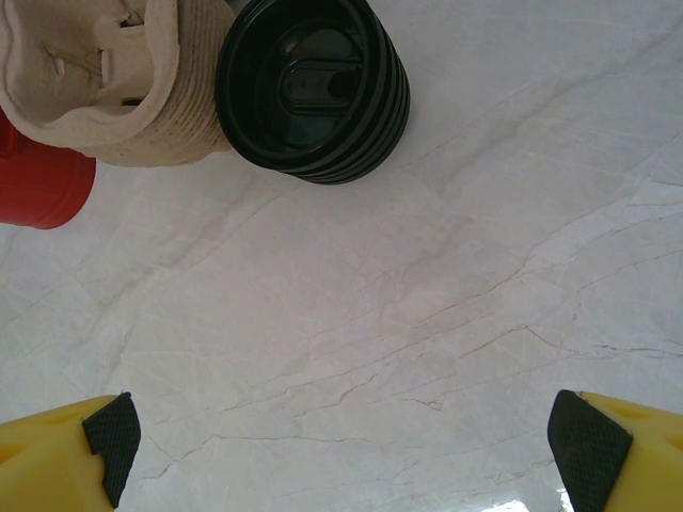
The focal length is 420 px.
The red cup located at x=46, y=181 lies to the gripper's left.
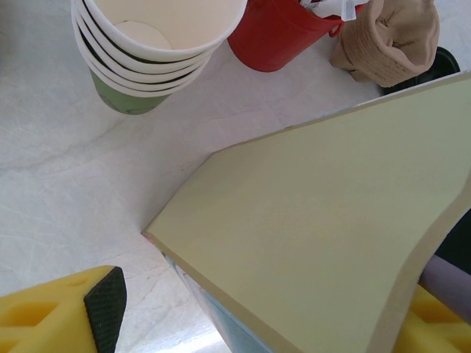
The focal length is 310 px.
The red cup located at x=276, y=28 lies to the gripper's right.
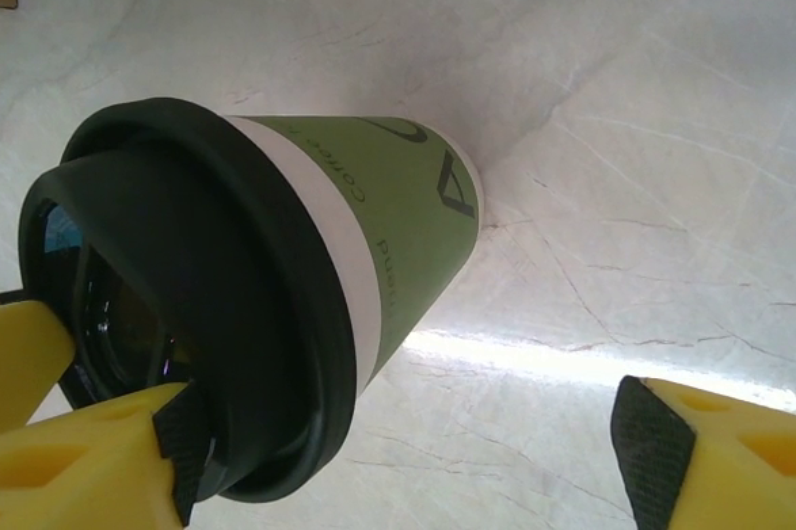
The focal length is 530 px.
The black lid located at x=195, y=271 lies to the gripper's left.
